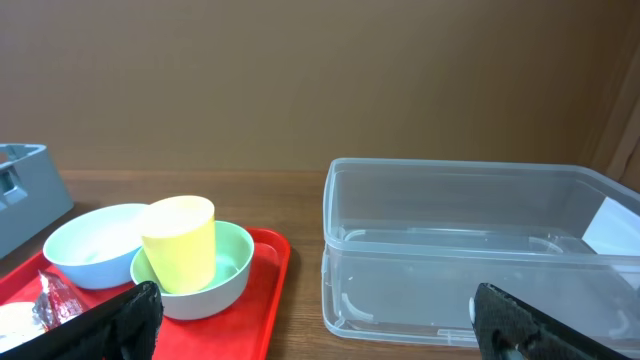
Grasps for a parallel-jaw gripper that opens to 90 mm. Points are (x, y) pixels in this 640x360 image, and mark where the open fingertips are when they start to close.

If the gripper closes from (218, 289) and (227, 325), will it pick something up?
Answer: Yes

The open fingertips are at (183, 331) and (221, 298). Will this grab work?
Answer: No

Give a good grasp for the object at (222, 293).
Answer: [[164, 318], [240, 313]]

